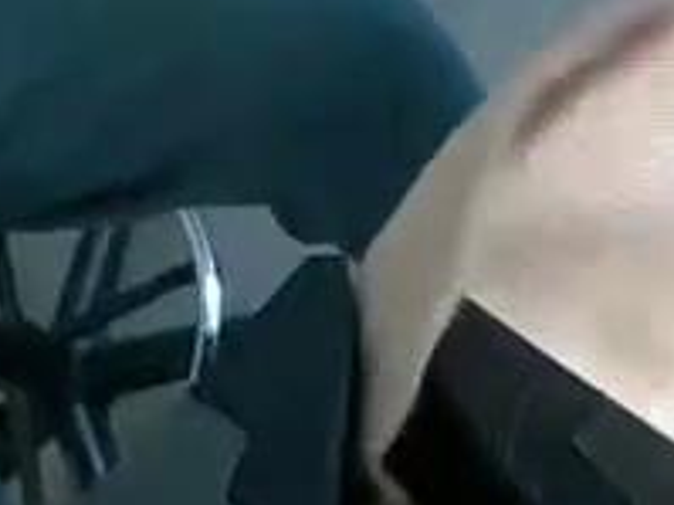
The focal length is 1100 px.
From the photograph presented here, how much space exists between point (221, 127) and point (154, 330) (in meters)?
0.54

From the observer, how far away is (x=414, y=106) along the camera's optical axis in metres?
0.60

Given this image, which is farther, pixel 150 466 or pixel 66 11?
pixel 66 11

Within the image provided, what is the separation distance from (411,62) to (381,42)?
0.067ft

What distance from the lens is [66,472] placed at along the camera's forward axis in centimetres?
106.0

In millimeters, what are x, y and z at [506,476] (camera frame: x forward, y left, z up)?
(68, -10, -13)

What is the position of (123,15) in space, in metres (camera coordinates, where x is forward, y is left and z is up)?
(0.557, 0.111, 0.123)

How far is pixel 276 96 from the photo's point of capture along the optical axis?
579 mm

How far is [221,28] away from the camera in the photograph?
566mm

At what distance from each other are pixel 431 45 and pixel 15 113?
226 millimetres

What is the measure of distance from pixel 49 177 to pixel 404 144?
0.634ft

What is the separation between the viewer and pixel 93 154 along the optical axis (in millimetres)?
573

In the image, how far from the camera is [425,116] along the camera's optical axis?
604mm

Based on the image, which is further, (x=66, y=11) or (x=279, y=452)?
(x=66, y=11)

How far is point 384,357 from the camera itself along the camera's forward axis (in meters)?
0.09

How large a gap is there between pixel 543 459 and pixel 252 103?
1.704 feet

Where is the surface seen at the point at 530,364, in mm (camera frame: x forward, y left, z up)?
(83, -14, -8)

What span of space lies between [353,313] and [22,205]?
52.5 centimetres

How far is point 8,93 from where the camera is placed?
1.806 ft

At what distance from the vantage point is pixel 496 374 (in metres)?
0.08
